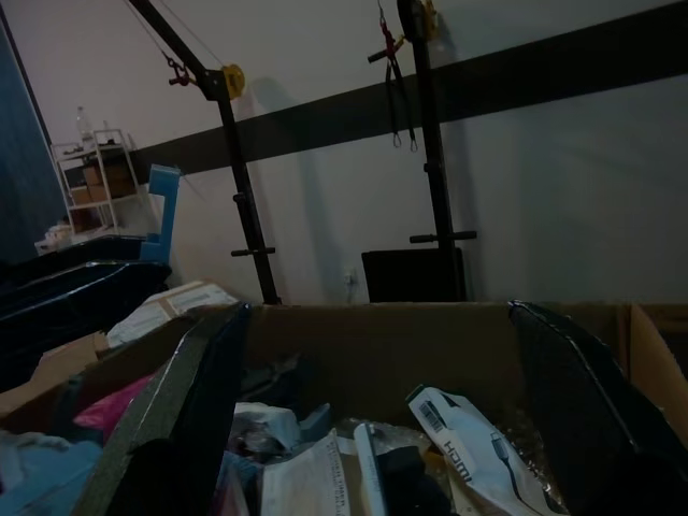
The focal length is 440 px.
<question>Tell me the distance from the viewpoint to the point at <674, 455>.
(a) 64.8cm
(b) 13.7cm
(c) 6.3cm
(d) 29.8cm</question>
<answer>c</answer>
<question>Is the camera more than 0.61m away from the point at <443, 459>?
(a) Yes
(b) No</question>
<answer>b</answer>
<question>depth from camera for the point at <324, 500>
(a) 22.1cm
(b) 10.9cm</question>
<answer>a</answer>
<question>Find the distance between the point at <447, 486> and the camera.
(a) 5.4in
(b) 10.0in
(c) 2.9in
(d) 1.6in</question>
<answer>b</answer>
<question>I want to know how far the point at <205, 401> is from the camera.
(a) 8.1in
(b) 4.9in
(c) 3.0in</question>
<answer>c</answer>
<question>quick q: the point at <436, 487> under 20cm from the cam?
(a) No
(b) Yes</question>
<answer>a</answer>
